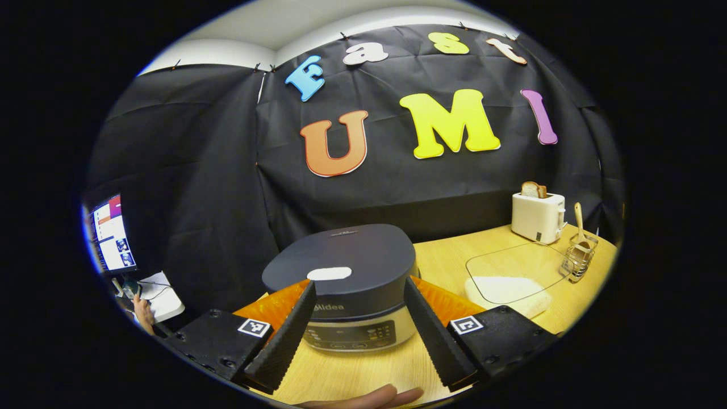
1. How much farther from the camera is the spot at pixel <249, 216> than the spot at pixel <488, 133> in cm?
~23.4 centimetres
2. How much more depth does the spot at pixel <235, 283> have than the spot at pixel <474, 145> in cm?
~8.9 centimetres
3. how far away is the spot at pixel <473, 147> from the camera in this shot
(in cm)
~51.4 centimetres
